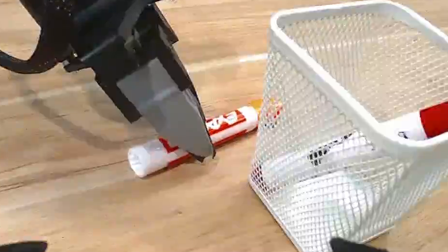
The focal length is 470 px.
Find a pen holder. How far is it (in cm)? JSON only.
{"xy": [349, 67], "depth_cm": 26.4}
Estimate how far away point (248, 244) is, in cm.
25.7
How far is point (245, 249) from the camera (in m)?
0.254
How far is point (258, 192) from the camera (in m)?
0.280
